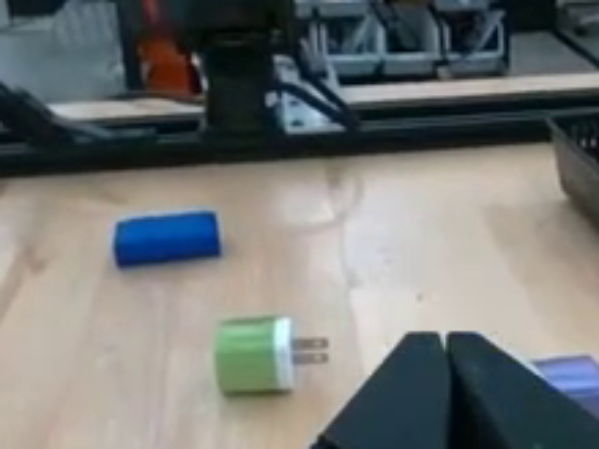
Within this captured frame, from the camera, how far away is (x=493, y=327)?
0.45 m

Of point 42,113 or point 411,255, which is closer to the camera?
point 411,255

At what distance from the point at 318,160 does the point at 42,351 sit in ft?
0.94

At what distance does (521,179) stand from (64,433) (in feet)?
1.20

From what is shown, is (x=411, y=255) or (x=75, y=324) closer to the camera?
(x=75, y=324)

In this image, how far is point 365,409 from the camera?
0.08m

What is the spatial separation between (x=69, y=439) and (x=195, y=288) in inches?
5.39

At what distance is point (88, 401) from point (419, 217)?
252mm

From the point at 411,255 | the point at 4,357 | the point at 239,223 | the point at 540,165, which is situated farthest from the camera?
the point at 540,165

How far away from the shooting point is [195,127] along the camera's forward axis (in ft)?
2.32

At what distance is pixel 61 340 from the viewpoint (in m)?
0.47

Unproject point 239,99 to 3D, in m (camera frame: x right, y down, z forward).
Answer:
(-0.044, -0.095, 0.678)

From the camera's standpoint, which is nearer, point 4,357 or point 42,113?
point 4,357

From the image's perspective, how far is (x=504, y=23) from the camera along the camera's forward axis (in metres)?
2.31

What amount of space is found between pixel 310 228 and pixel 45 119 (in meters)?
0.24

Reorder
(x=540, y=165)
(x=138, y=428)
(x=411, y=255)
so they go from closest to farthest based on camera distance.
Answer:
1. (x=138, y=428)
2. (x=411, y=255)
3. (x=540, y=165)

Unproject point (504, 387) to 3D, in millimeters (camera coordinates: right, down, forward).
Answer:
(20, 16, 87)

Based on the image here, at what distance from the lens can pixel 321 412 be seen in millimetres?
396

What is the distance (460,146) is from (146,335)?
1.070 feet

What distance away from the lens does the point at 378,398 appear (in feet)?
0.28

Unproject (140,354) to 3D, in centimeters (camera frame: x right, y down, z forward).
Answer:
(-7.8, 6.5, 44.9)

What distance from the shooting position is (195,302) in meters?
0.49

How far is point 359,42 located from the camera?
7.614ft
